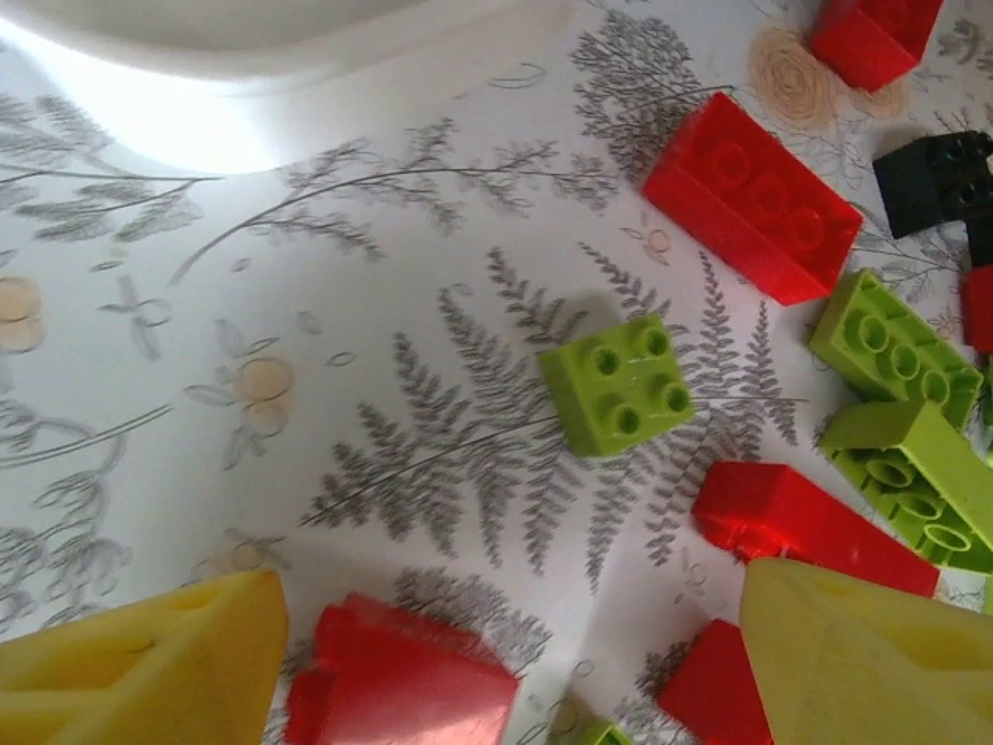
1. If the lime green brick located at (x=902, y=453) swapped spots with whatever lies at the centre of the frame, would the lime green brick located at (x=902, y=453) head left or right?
Left
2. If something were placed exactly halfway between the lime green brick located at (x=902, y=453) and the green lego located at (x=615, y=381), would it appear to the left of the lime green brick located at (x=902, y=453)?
Yes
